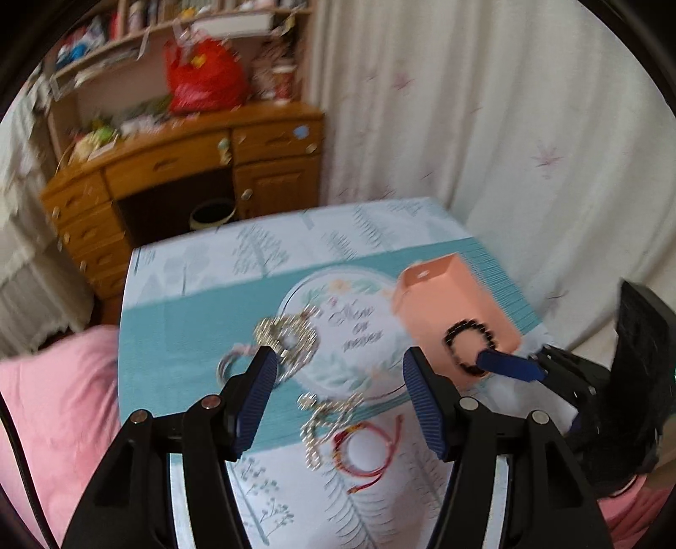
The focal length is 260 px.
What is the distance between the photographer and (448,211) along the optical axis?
23.37 inches

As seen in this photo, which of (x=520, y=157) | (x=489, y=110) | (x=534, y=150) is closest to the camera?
(x=534, y=150)

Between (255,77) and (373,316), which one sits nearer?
(373,316)

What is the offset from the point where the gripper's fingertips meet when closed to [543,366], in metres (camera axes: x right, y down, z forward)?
(0.163, 0.028, 0.019)

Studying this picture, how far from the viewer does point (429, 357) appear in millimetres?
303

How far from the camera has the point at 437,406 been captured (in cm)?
7.7

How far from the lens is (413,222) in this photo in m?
0.498

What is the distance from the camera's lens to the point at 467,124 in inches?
17.00

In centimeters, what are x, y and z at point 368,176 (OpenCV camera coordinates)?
(9.3, -32.5, 71.7)

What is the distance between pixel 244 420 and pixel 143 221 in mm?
1252

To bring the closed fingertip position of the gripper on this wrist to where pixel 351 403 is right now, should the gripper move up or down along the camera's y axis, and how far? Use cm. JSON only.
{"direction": "down", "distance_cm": 9.6}

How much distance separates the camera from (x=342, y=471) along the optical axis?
8.65 inches

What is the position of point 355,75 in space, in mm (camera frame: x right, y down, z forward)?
(58, -637, 593)

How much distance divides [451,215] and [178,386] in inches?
25.55

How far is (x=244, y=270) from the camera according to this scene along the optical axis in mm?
374

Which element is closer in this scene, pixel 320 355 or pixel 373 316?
pixel 320 355

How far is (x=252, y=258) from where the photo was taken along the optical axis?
391mm

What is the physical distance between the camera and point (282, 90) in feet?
2.693

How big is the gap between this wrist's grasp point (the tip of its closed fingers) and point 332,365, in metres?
0.177

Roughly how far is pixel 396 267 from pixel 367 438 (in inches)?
10.34

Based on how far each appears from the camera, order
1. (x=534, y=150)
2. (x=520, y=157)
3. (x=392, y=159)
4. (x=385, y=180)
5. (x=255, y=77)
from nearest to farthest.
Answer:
(x=534, y=150), (x=520, y=157), (x=392, y=159), (x=385, y=180), (x=255, y=77)

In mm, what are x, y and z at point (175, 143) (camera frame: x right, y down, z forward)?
(-535, -475, 644)

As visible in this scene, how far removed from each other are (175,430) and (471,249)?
534mm

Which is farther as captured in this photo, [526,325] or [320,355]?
[526,325]

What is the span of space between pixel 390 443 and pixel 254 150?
0.932 meters

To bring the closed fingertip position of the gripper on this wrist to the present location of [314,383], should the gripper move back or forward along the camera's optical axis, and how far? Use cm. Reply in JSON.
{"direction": "forward", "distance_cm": 15.0}

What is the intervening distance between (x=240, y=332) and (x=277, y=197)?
2.673 ft
